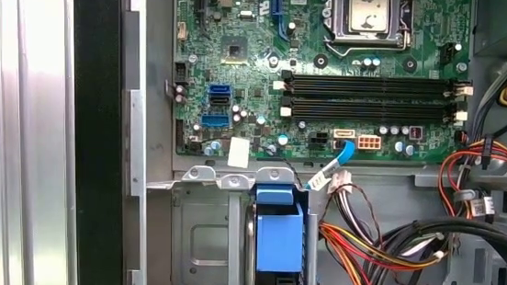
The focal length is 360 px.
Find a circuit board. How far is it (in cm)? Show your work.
Location: (253, 28)
Endpoints: (176, 61), (467, 67)
Span in pixels = √((467 − 176)² + (67 − 61)²) = 291 px
True span ≈ 24.5 cm
Distance = focal length × true span ÷ span in pixels = 360 × 24.5 ÷ 291 = 30.3 cm
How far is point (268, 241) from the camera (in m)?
0.170
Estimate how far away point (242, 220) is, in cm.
17.8
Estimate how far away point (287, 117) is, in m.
0.304
